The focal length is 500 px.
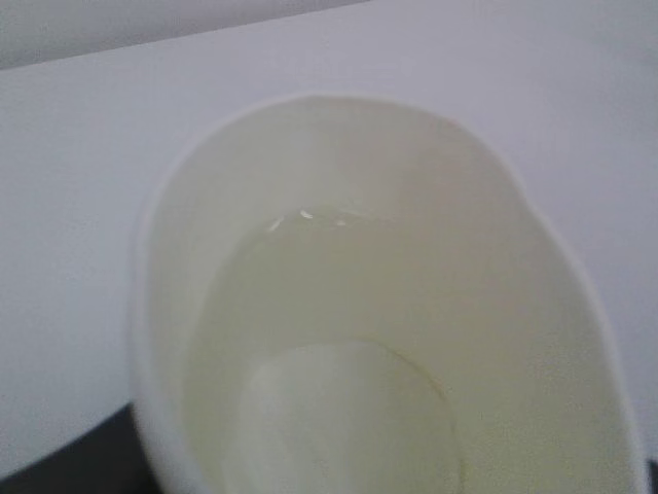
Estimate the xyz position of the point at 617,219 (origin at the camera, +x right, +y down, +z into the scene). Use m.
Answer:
(0.125, -0.005, 0.221)

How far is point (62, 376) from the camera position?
154 millimetres

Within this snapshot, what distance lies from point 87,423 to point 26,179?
0.133 m

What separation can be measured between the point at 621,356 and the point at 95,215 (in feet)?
0.665

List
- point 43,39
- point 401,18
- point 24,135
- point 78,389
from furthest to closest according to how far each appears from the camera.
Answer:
point 401,18 > point 43,39 > point 24,135 > point 78,389

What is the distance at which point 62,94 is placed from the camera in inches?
11.42

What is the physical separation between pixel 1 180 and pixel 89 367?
0.120 metres

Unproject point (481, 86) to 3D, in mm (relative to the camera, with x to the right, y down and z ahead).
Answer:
(96, -90, 318)

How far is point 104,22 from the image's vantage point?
1.121 feet

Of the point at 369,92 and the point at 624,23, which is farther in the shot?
the point at 624,23

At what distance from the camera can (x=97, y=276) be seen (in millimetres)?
185

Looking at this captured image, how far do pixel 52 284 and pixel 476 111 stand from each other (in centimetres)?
23.2

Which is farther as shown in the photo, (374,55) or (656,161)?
(374,55)

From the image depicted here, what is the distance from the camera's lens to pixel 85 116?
272mm

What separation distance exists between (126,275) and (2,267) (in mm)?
46

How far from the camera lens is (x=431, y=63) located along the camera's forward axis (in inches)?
13.48

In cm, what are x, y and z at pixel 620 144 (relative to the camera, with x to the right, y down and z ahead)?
(15.4, -4.5, 27.0)

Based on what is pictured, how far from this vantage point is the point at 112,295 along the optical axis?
0.178 meters

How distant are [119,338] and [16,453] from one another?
0.135 feet

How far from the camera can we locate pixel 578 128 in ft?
0.925

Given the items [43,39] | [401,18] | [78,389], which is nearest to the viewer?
[78,389]

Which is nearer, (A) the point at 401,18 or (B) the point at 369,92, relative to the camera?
(B) the point at 369,92

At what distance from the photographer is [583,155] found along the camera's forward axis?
0.261 meters
